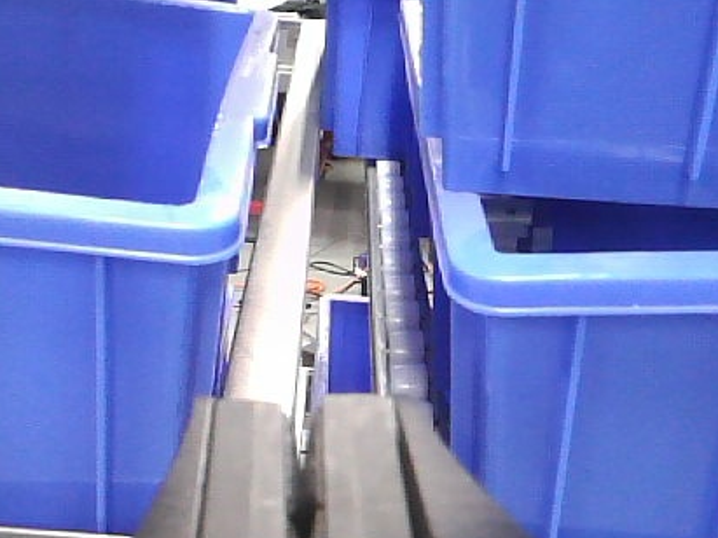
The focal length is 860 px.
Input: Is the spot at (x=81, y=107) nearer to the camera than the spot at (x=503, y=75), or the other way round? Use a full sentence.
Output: Of the spot at (x=503, y=75) and the spot at (x=81, y=107), the camera is closer to the spot at (x=503, y=75).
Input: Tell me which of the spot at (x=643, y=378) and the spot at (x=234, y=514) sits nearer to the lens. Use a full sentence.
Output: Between the spot at (x=643, y=378) and the spot at (x=234, y=514), the one closer to the camera is the spot at (x=234, y=514).
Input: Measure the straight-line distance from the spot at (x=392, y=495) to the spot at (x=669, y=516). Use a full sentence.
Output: The 3D distance between the spot at (x=392, y=495) and the spot at (x=669, y=516) comes to 31.5 centimetres.
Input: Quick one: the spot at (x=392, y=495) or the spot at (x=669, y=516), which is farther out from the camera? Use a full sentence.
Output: Of the spot at (x=669, y=516) and the spot at (x=392, y=495), the more distant from the viewpoint is the spot at (x=669, y=516).
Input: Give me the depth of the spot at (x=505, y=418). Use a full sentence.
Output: From the lens, the spot at (x=505, y=418) is about 35.0 centimetres away.
